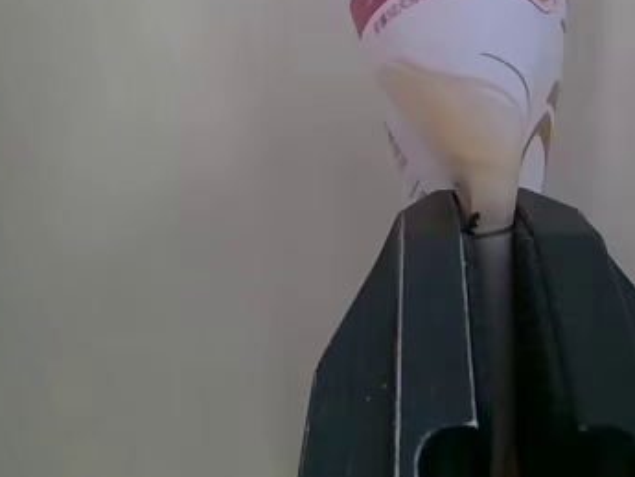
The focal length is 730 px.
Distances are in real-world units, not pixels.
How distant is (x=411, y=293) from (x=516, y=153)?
0.024m

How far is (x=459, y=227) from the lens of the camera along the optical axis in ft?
0.253

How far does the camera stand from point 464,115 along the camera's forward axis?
0.277 ft

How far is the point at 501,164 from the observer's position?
8.2 cm

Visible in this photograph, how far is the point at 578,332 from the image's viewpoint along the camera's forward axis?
0.208 ft

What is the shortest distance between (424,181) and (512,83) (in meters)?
0.016

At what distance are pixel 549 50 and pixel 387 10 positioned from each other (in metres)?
0.023

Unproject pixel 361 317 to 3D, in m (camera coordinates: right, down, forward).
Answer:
(0.004, 0.007, 0.070)

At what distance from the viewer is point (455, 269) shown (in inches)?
2.77

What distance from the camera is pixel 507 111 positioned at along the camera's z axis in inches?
3.32

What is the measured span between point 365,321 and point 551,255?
0.064 ft

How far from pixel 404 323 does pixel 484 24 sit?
45mm

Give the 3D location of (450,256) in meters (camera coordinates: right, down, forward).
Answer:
(0.013, 0.002, 0.072)

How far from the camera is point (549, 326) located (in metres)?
0.065

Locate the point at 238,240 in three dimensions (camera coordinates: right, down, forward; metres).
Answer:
(-0.014, 0.000, 0.134)

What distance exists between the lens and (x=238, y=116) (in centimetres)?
14.5

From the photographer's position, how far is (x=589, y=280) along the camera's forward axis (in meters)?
0.068
